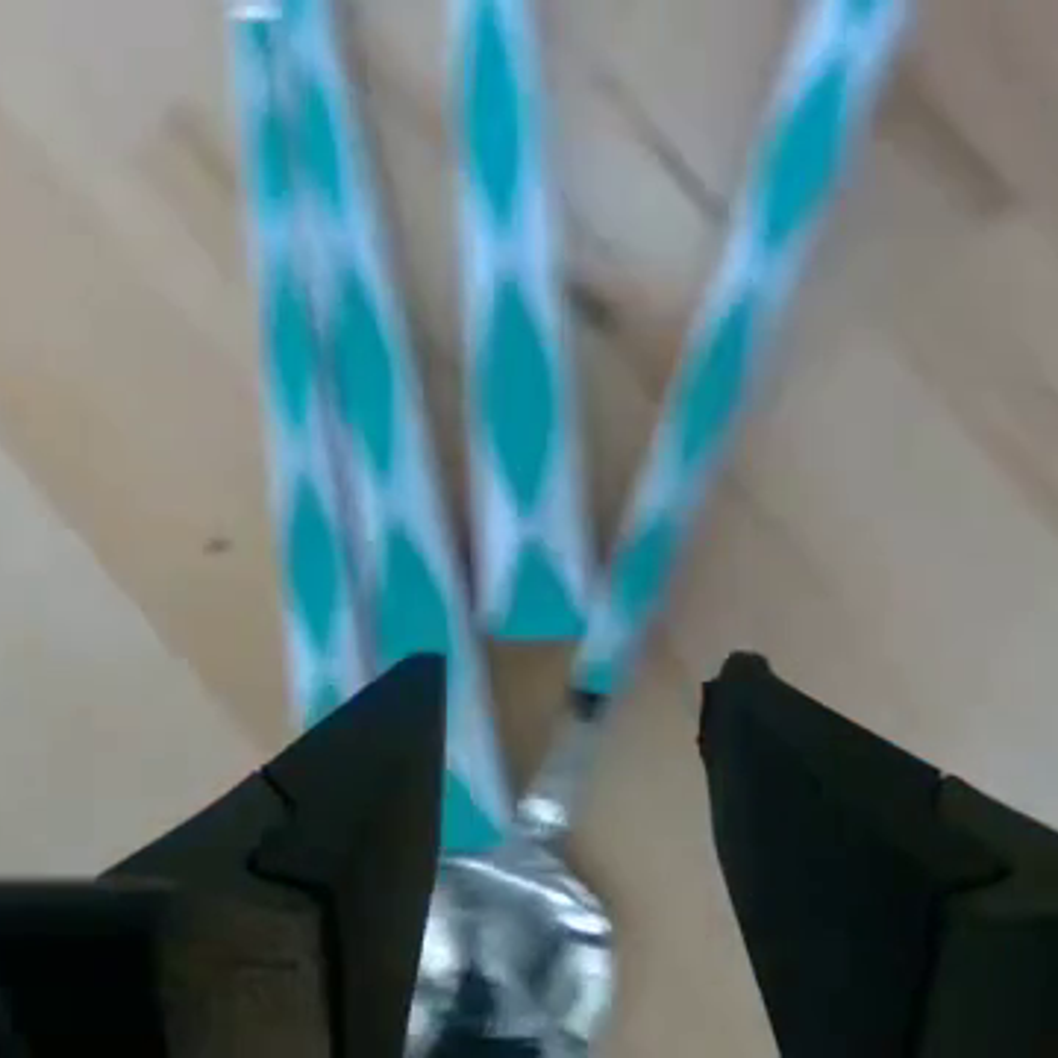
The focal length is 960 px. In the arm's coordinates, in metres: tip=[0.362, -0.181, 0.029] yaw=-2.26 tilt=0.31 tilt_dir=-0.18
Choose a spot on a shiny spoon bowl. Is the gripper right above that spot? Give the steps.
Shiny spoon bowl: pixel (515, 947)
Going straight down, the gripper lands at: (587, 652)
Offset right in the picture ≈ -0.010 m
Offset up in the picture ≈ -0.045 m
Picture right, in the arm's axes = (cos(yaw), sin(yaw)) = (cos(-2.26), sin(-2.26)) = (-0.636, -0.772)
Picture up, in the arm's axes = (-sin(yaw), cos(yaw)) = (0.772, -0.636)
Move = offset right * picture right + offset up * picture up = -0.010 * (-0.636, -0.772) + (-0.045) * (0.772, -0.636) = (-0.028, 0.036) m
New position = tip + move = (0.362, -0.181) + (-0.028, 0.036) = (0.334, -0.145) m
Length of the move = sqrt((-0.028)^2 + 0.036^2) = 0.046 m
Lined up (within 0.02 m)? 0.046 >= 0.02, so no
